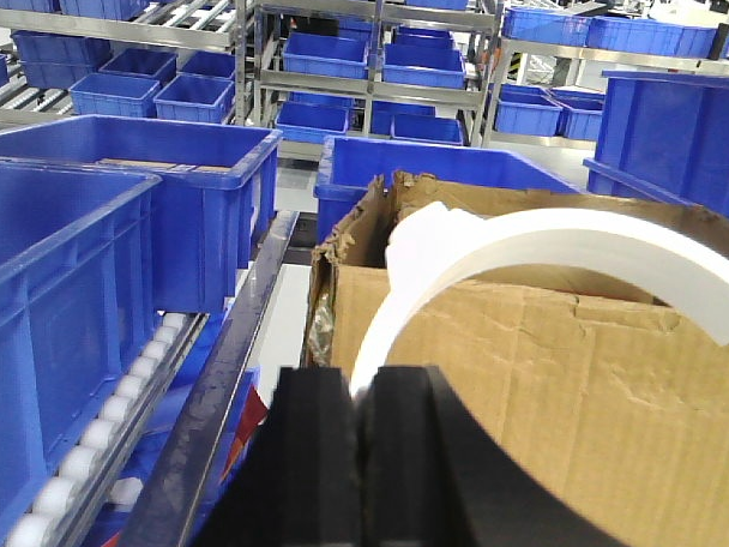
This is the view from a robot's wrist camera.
Is point <211, 185> farther from the camera than point <85, 410>? Answer yes or no.
yes
What is the depth separation between point <110, 401> and point <198, 212>, the farther of the two? Report lengths in cm.
12.5cm
Give the 3D distance separating point <211, 185> and point <198, 212>. Report lengths in cm.
3.5cm
Distance, point <576, 352> to point <155, 406>? Report lengths in cm.
39.4cm
what is distance of point <576, 352> to the camera
Report lengths in cm.
33.0cm
Depth estimate for point <155, 406>, please. Report lengths in cm.
56.2cm
Using depth, how far is point <85, 410> from point <680, 226>? Report lengths in cm.
55.7cm
Point <680, 226> — depth? Report lengths in cm.
58.5cm
